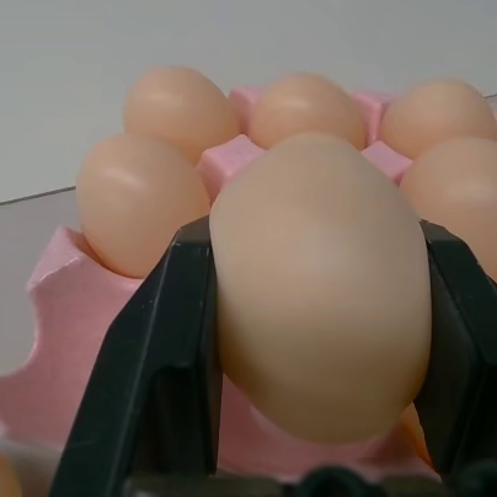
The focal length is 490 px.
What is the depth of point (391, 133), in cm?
16.2
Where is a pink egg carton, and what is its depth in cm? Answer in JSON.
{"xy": [63, 313], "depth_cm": 12.4}
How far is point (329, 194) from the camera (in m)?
0.07
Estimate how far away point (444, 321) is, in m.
0.07
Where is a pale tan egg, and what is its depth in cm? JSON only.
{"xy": [139, 192], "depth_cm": 13.0}
